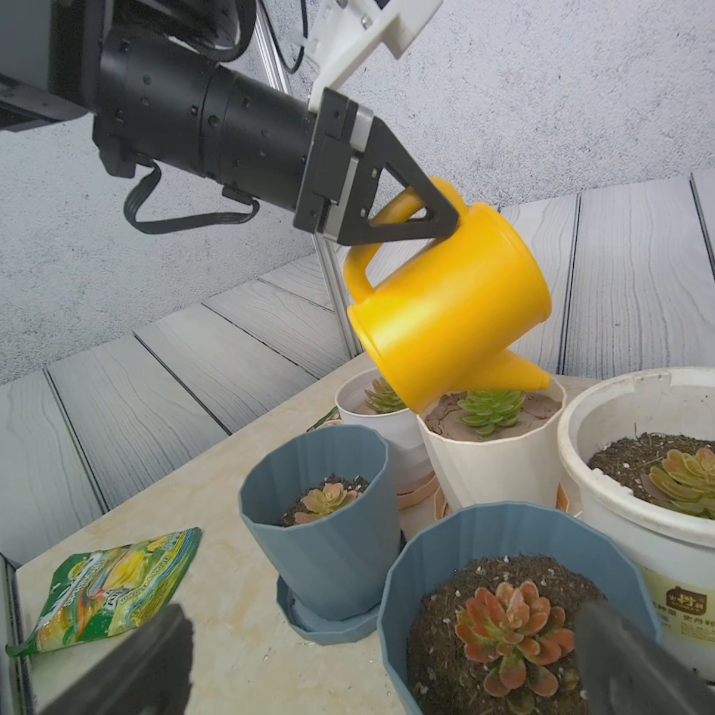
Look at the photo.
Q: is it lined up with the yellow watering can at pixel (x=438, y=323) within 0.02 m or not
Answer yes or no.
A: No
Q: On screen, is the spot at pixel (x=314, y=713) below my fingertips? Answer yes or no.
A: Yes.
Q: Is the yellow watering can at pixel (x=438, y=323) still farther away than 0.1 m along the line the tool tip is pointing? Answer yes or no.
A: Yes
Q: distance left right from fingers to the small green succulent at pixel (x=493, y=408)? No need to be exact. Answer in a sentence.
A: To line the gripper up with the small green succulent at pixel (x=493, y=408), it needs to move 0.09 m to the right.
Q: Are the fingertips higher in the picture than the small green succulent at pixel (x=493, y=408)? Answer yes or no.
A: No.
